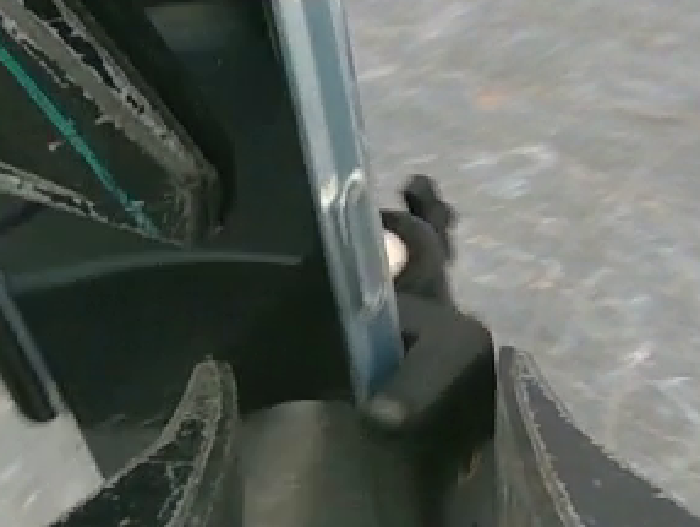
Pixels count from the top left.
### what's the real distance pixel (302, 199) to the phone near (319, 72)
17mm

### Is distance camera to pixel (248, 175) smaller than 50mm? Return a boolean.
false

### What is the depth value of the phone near (319, 72)?
106mm

### How far back from the lens is pixel (302, 199)?
117mm

